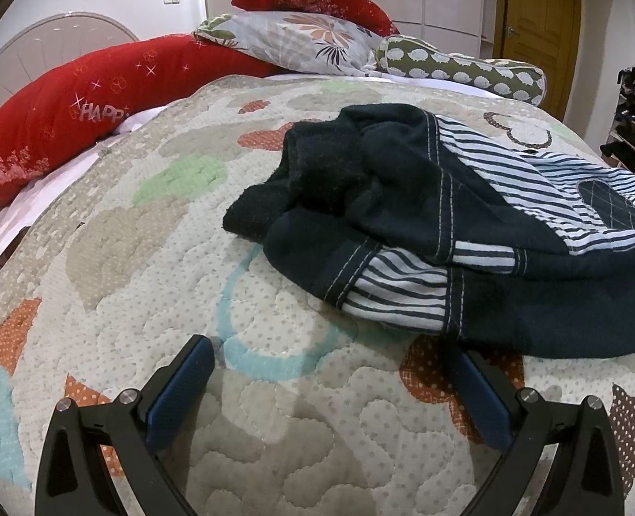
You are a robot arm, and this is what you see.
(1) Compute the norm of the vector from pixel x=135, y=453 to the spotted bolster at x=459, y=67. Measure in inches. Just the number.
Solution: 27.5
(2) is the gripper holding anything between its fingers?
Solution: no, it's open and empty
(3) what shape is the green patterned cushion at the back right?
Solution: a long cylinder
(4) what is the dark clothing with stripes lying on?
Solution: the quilted bedspread
